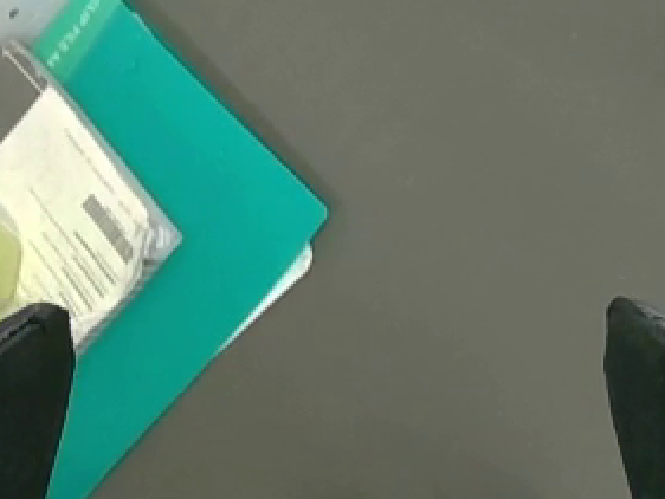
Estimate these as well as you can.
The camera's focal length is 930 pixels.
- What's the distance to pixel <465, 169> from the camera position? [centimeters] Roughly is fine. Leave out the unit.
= 47
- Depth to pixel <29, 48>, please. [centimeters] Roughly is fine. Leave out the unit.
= 59
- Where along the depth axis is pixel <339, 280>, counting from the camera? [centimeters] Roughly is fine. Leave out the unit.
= 49
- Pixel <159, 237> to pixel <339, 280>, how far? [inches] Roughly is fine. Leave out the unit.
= 4
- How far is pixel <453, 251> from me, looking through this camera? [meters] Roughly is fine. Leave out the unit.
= 0.47
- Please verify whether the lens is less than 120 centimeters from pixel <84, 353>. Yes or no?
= yes
